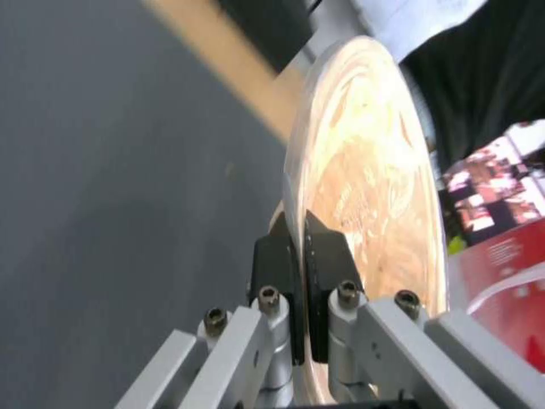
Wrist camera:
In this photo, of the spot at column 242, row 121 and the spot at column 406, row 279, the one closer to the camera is the spot at column 406, row 279.
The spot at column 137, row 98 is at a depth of 235 millimetres.
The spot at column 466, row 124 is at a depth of 903 millimetres.
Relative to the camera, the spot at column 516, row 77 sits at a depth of 833 millimetres.
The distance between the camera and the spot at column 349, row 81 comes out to 175 millimetres.
